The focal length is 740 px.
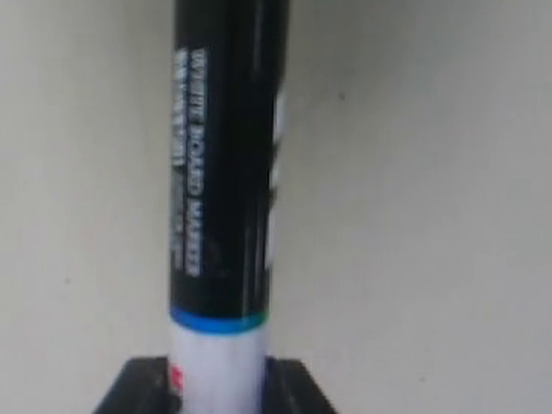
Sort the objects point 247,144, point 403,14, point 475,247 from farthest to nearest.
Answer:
1. point 475,247
2. point 403,14
3. point 247,144

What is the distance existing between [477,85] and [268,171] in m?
0.066

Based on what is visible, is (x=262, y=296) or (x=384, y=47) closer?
(x=262, y=296)

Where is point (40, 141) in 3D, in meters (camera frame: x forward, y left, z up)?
(0.138, 0.045, 0.013)

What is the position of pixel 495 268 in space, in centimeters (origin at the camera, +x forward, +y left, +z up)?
(16.5, -4.7, -1.3)

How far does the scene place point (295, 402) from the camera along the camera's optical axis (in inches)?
3.92

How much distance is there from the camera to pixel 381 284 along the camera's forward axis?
164 mm

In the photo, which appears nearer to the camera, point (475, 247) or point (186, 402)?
point (186, 402)

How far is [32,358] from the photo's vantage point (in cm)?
16.7

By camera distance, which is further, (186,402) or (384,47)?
(384,47)

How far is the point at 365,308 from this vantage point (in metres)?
0.167

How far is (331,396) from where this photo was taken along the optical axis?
18.1 centimetres

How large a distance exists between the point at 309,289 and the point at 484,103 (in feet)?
0.173

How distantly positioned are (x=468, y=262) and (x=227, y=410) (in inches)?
3.25

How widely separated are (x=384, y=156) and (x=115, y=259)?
0.059 metres

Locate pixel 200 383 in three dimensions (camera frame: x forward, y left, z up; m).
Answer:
(0.096, 0.010, -0.023)

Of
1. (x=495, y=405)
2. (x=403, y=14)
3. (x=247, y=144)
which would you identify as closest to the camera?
(x=247, y=144)

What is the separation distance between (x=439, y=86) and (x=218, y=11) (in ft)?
0.226

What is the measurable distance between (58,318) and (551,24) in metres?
0.114

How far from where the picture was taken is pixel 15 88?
133mm

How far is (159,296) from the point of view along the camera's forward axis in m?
0.161

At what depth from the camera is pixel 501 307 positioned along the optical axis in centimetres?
17.1

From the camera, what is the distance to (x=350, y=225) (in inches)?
6.12
